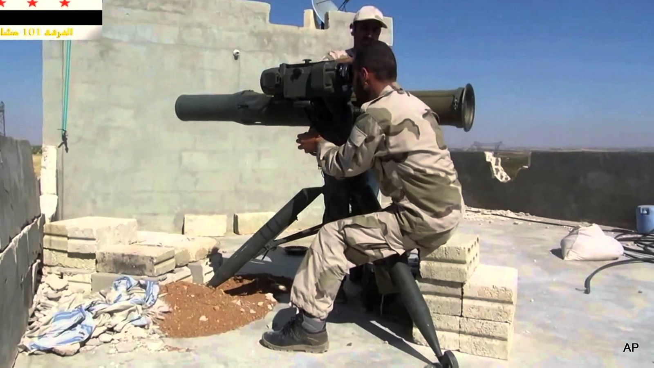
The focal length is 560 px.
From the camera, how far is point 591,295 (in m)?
4.41

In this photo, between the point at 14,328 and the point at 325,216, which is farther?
the point at 325,216

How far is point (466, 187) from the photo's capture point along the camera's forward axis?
1053 centimetres

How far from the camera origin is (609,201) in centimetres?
852

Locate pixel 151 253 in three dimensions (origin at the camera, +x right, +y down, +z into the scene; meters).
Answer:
(-1.27, 0.50, 4.01)

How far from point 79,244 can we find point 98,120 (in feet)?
8.55

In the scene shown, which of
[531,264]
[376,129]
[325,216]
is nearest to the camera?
[376,129]

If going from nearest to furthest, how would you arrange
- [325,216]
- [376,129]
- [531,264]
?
1. [376,129]
2. [325,216]
3. [531,264]

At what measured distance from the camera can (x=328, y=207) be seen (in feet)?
12.1

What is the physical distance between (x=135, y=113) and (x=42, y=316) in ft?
12.0

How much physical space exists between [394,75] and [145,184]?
15.1 ft

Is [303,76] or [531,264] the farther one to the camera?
[531,264]

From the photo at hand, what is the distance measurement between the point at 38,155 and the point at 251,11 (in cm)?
1586

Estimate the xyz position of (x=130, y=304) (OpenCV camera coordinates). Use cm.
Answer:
(-121, 75, 343)

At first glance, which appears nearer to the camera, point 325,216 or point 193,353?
point 193,353

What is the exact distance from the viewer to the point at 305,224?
7730 millimetres

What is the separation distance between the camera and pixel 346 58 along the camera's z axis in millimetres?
3920

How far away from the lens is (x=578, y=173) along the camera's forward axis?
8898 mm

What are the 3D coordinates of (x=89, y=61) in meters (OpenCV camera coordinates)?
(-2.74, -1.41, 6.43)

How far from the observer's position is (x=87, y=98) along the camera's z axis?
21.1 feet

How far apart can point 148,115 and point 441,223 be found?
486 cm

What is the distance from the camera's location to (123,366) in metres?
2.82

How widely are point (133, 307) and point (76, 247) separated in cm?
119
